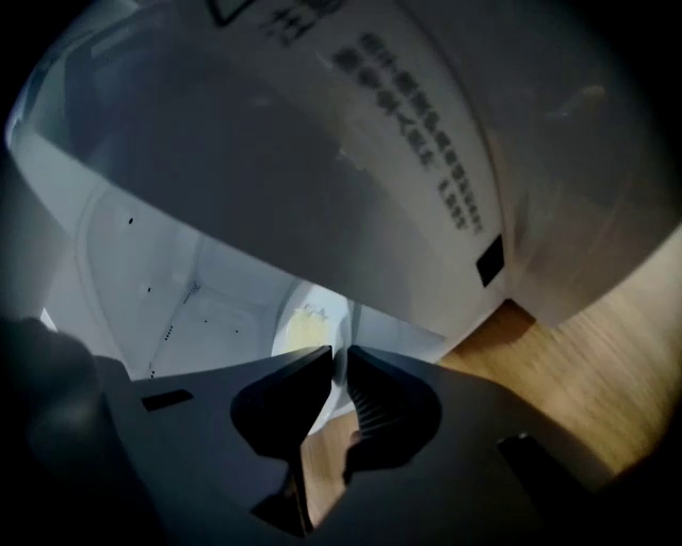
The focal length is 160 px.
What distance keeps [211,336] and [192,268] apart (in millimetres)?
135

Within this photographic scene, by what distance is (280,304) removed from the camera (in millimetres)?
283

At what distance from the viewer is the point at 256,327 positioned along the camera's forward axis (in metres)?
0.29

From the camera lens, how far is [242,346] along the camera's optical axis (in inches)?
9.92

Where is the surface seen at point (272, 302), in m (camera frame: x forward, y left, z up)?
(0.293, 0.134, -0.061)

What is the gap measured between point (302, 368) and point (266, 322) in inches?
10.51

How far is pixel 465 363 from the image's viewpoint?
0.293ft

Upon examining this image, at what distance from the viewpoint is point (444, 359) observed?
0.10 meters

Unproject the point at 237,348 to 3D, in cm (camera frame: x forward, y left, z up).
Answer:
(24.3, 18.8, -14.0)

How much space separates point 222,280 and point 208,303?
0.06 meters

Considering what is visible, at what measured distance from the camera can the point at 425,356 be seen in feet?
0.28

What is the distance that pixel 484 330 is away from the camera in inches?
3.41

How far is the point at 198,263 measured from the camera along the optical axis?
0.25m

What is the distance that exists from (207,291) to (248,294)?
9.2 centimetres

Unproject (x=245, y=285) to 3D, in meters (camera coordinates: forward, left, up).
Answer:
(0.281, 0.184, -0.028)

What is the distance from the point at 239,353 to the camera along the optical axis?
23.8 centimetres
